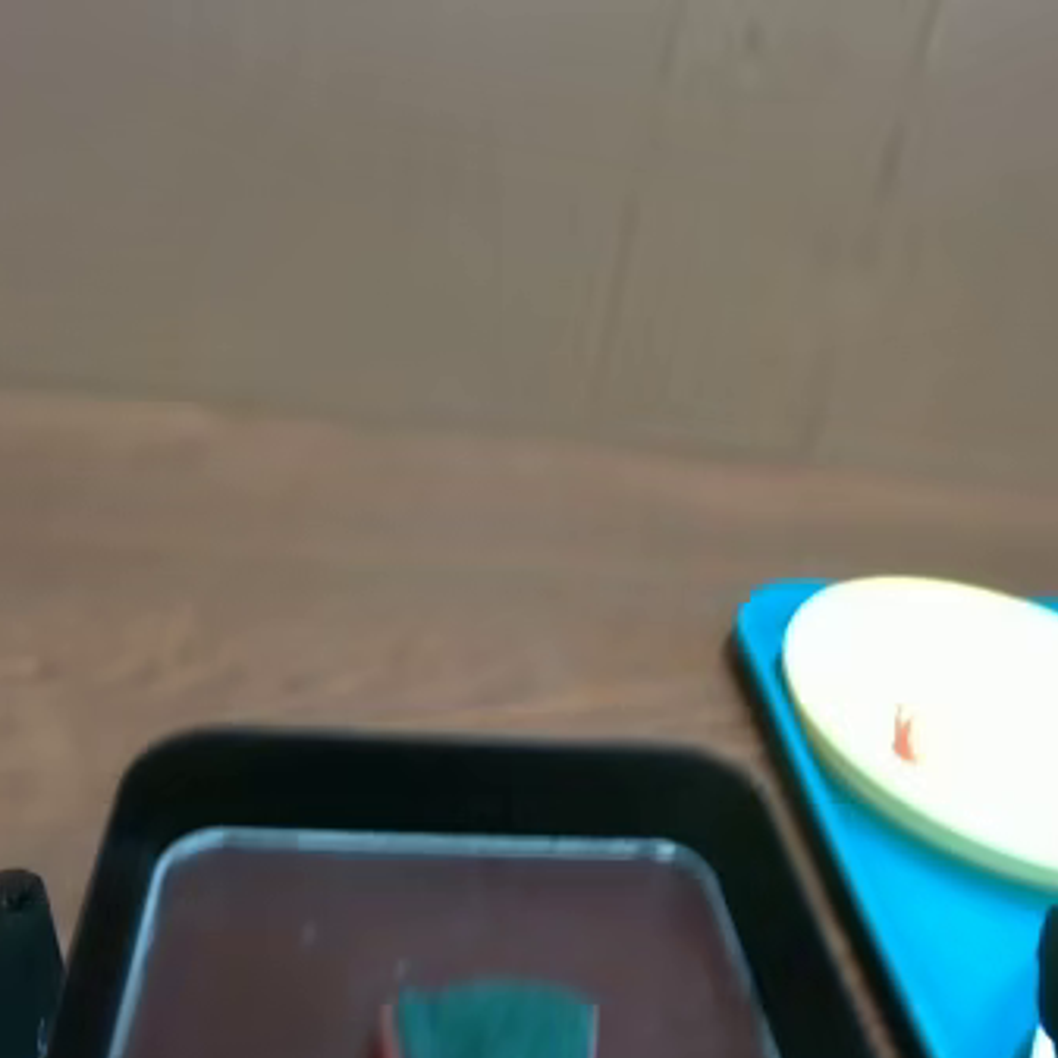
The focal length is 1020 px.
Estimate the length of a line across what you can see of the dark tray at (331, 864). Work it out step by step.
Physical span ~ 19.5 cm
Edge pixels: (80, 930), (817, 930)
Span in the image = 817 - 80 = 737 px
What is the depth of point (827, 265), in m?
0.595
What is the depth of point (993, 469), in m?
0.682
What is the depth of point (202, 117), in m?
0.506
